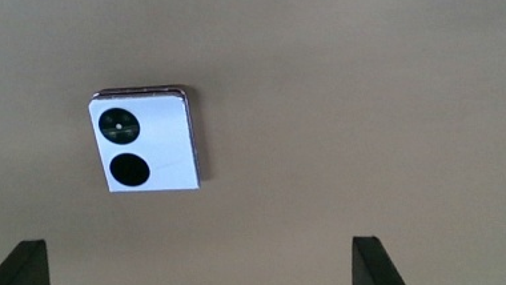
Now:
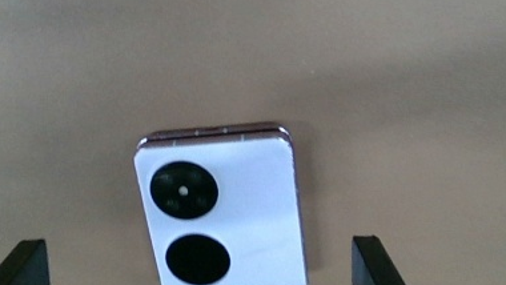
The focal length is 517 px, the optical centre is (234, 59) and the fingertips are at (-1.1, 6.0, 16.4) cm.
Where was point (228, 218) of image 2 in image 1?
[147, 145]
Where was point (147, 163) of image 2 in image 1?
[96, 108]
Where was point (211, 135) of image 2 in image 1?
[136, 92]
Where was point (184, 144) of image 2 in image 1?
[119, 97]
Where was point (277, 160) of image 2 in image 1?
[175, 110]
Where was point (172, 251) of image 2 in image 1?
[113, 163]
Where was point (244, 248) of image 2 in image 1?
[158, 163]
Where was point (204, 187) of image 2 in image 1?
[131, 124]
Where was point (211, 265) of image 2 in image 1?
[137, 173]
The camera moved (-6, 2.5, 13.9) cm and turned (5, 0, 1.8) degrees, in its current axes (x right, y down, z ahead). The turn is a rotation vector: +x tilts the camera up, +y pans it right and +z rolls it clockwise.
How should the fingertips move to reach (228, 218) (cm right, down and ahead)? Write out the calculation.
Same point in image 1: (147, 145)
Lens distortion: small
Corrected for the turn = (147, 145) rotated by (-5, 0, -1.8) degrees = (149, 195)
Shift in x = 149 − 228 = -79 px
Pixels from centre = 149 − 234 = -85 px
Depth = (focal length × move right − pixels from centre × move ahead) / shift = (517 × (-6) − (-85) × 13.9) / (-79) = (-3102 − (-1181.5)) / (-79) = -1920.5 / (-79) = 24.3 cm
Right of the camera = (x − centre x) × depth / focal length = (228 − 234) × 24.3 / 517 = -0.3 cm
Down from the camera = (y − centre y) × depth / focal length = (218 − 59) × 24.3 / 517 = 7.5 cm
Offset = (right, down, depth) − fingertips = (-0.3, 7.5, 24.3) − (-1.1, 6.0, 16.4) = (0.8, 1.5, 7.9) cm
If I closed now, would that point be between the fingertips? no
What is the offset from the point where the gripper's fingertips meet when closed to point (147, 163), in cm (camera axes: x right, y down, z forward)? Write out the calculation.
Same point in image 1: (96, 108)
Lens distortion: small
Corrected for the turn = (96, 108) rotated by (-5, 0, -1.8) degrees = (97, 158)
Shift in x = 97 − 147 = -50 px
Pixels from centre = 97 − 234 = -137 px
Depth = (focal length × move right − pixels from centre × move ahead) / shift = (517 × (-6) − (-137) × 13.9) / (-50) = (-3102 − (-1904.3)) / (-50) = -1197.7 / (-50) = 24.0 cm
Right of the camera = (x − centre x) × depth / focal length = (147 − 234) × 24.0 / 517 = -4.0 cm
Down from the camera = (y − centre y) × depth / focal length = (163 − 59) × 24.0 / 517 = 4.8 cm
Offset = (right, down, depth) − fingertips = (-4.0, 4.8, 24.0) − (-1.1, 6.0, 16.4) = (-2.9, -1.2, 7.6) cm
If I closed now, would that point be between the fingertips? no
